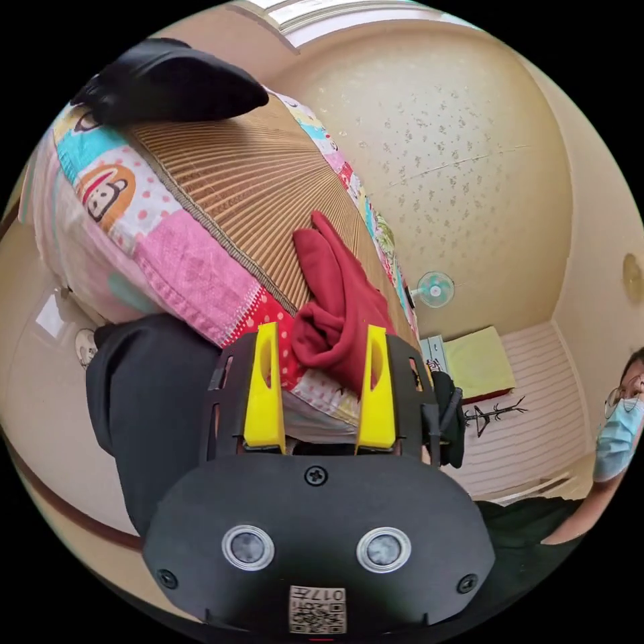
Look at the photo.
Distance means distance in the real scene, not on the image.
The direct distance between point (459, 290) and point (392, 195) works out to 1.46m.
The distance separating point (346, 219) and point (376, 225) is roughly 1.00m.
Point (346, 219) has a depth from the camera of 0.66m.
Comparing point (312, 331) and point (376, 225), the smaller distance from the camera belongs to point (312, 331).
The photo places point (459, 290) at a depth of 2.06m.
